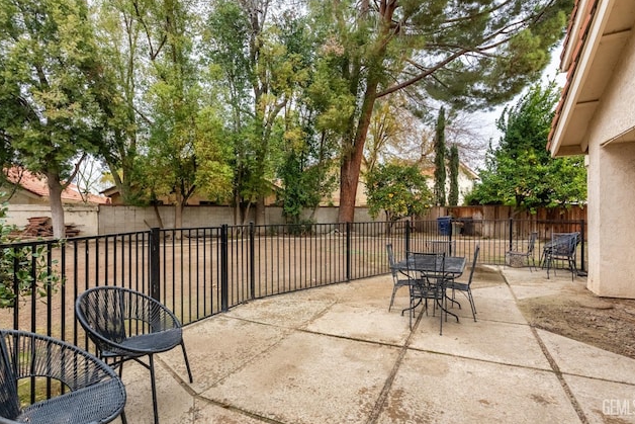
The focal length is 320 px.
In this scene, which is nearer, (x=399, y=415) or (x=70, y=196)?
(x=399, y=415)

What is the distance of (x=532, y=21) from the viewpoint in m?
12.2

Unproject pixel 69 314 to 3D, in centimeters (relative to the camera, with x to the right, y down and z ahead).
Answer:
(-366, 151, 466)

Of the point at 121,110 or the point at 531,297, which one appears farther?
the point at 121,110

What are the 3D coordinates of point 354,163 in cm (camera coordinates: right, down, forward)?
(182, -239, 1552)

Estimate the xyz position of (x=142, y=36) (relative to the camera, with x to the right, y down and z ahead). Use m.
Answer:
(-8.64, -8.62, 15.61)

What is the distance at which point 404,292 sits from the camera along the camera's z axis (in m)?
5.41

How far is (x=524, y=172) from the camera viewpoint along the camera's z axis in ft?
43.4

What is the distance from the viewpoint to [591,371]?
276 centimetres

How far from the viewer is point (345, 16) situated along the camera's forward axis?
1301cm

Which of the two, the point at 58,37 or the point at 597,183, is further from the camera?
the point at 58,37

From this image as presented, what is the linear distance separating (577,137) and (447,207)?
1130 centimetres

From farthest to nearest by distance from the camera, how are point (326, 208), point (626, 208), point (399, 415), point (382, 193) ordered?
point (326, 208) → point (382, 193) → point (626, 208) → point (399, 415)

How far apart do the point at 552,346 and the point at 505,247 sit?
8.98 m

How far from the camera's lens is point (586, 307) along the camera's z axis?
4.59 m

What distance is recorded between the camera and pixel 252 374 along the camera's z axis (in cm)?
274

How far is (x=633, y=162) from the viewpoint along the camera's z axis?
487 centimetres

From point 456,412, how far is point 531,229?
1457 cm

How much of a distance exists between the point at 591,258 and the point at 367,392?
17.3 ft

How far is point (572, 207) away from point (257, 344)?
1612cm

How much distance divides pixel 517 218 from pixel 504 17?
8499mm

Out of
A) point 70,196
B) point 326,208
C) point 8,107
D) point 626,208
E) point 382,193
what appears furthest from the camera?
point 70,196

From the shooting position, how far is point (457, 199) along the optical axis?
62.5ft
